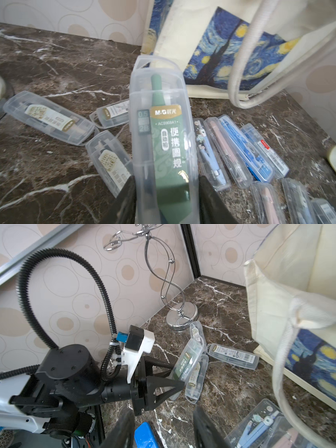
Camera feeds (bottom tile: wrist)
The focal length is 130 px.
The canvas bag located at (300, 275): lateral and vertical shift needed to align the TCP? (in millimetres)
Answer: Right: 235 millimetres; up: 81 millimetres
What is the forward (approach-axis) distance from the jaw tips to the canvas bag located at (300, 275)? (in millimetres)
Answer: 187 millimetres
What is the full left/right, up/down, forward/back move of the jaws toward the blue tin located at (148, 442)? (in millimetres)
Answer: Left: 39 millimetres; down: 284 millimetres; forward: 128 millimetres
